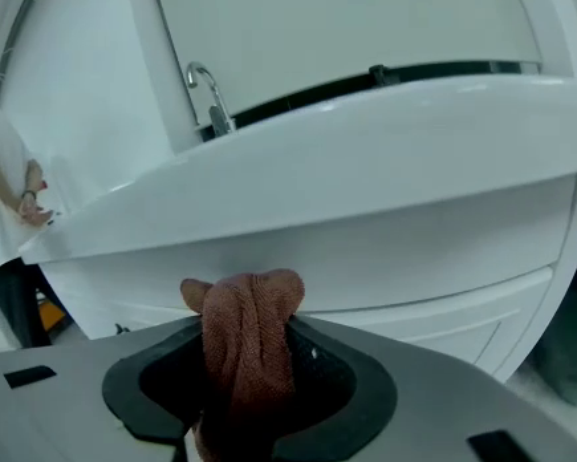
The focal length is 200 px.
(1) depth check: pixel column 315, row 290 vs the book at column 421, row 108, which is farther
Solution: not in the image
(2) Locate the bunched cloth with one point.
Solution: column 244, row 347
